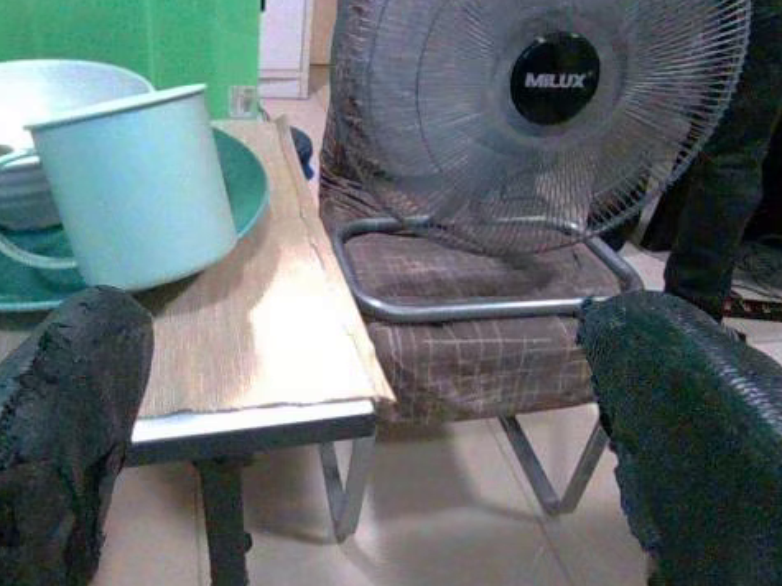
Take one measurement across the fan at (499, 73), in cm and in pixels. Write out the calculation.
Real span ≈ 41.5 cm
Edges: (333, 73), (738, 73)
Span in the image = 738 − 333 = 405 px
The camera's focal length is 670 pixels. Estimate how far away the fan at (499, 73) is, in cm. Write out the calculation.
Distance from the camera = focal length × real span / span in the image = 670 × 41.5 / 405 = 68.7 cm
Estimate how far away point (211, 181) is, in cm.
30.0
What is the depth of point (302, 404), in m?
0.296
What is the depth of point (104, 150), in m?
0.270
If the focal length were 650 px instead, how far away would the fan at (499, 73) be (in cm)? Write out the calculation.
Distance from the camera = focal length × real span / span in the image = 650 × 41.5 / 405 = 66.6 cm
